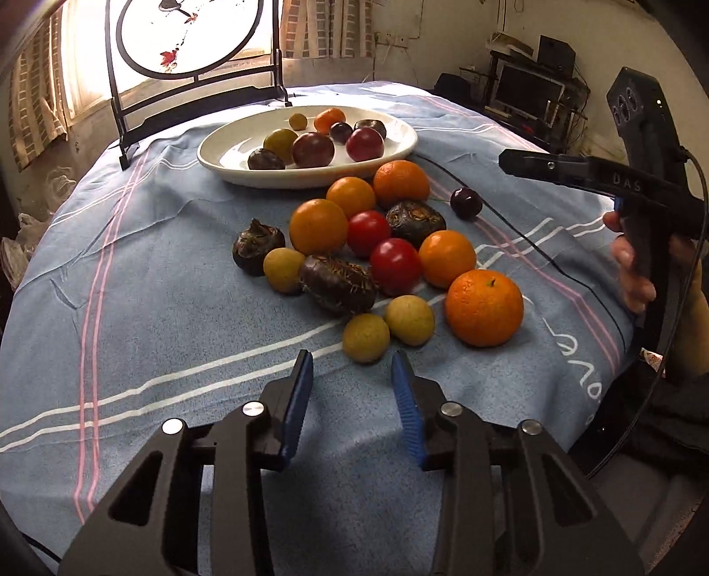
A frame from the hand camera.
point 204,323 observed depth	5.6 inches
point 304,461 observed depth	3.3 inches
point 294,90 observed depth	23.7 inches
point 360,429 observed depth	3.9 inches
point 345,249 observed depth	7.2 inches
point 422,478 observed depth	3.1 inches
